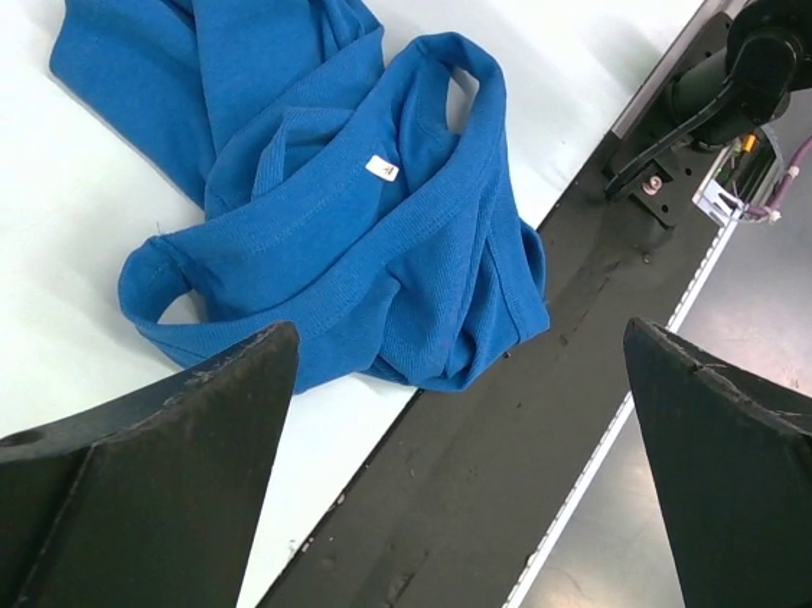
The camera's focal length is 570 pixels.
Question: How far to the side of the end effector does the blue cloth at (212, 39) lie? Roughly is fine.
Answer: Left 13 cm.

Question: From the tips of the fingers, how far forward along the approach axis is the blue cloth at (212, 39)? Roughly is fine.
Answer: 19 cm.

